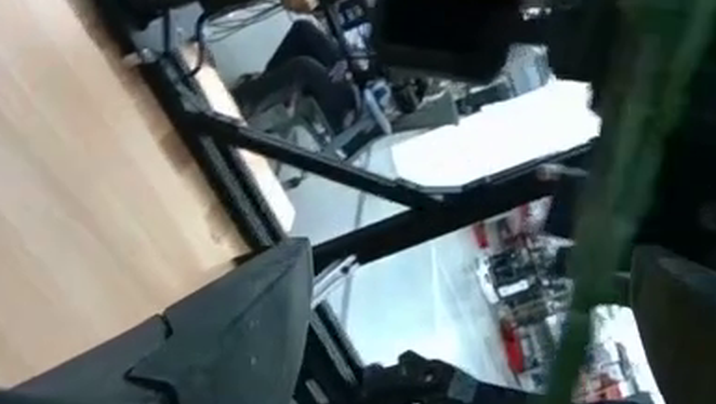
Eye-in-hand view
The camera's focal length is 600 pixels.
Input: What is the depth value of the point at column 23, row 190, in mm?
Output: 254 millimeters
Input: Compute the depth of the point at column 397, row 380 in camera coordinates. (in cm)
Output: 87.6 centimeters
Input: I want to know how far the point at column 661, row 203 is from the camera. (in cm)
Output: 15.9 centimeters
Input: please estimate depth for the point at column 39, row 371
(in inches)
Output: 9.1 inches
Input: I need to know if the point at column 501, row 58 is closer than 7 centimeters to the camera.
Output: No
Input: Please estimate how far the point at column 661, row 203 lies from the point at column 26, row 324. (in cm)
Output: 21.9 centimeters
